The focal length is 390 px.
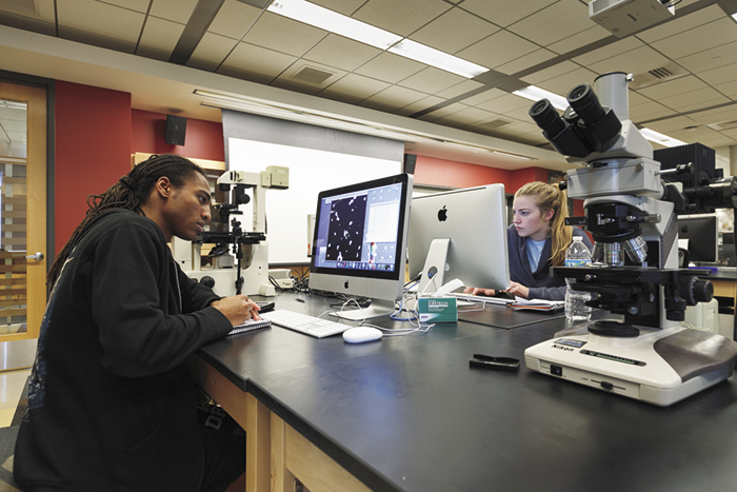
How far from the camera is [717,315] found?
2844 mm

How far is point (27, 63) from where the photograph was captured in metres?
3.17

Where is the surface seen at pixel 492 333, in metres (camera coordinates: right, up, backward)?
(0.35, -0.25, -1.11)

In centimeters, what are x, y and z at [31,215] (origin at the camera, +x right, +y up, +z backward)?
(-290, 26, -338)

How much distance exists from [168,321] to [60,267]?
493mm

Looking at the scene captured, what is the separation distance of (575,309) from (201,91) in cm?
379

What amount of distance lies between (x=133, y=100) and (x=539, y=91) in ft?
14.5

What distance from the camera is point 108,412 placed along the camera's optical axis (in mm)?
828

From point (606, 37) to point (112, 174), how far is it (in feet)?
15.0

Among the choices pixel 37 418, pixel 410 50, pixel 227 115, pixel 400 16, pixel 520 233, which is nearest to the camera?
pixel 37 418

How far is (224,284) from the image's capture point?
6.64 feet

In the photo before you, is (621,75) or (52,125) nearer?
(621,75)

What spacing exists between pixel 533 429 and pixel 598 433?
0.08 metres

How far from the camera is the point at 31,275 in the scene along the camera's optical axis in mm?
3400

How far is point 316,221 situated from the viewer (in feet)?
5.44

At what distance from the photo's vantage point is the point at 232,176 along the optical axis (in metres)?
2.15

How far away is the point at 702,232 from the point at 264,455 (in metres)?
3.83

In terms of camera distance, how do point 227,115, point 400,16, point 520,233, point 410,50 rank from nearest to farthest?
point 520,233, point 400,16, point 410,50, point 227,115

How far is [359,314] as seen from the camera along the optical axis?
1.35 meters

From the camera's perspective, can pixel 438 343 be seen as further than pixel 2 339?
No

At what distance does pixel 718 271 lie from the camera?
9.05ft

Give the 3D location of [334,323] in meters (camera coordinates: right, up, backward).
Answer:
(-0.10, -0.23, -1.18)

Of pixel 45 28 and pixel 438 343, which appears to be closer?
pixel 438 343
